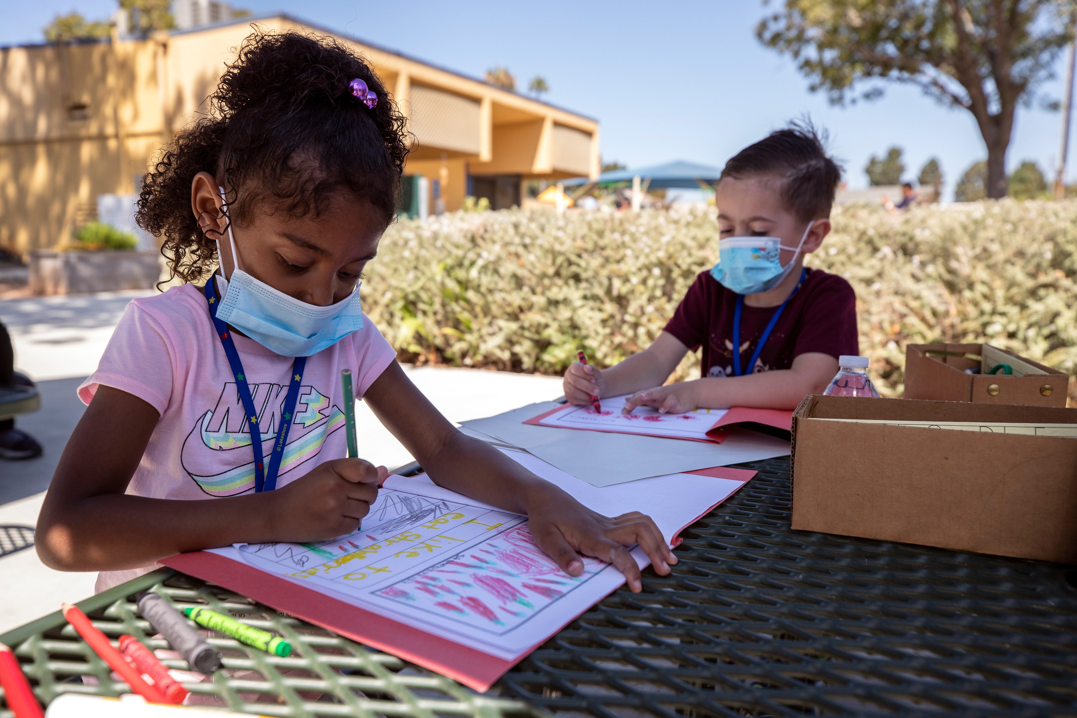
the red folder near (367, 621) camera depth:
63.2 centimetres
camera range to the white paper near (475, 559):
73.7 centimetres
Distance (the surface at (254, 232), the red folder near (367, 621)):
47.1 centimetres
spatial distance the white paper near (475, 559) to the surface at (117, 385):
37.7 centimetres
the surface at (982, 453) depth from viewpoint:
73.3 centimetres
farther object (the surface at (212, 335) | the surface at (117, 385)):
the surface at (212, 335)
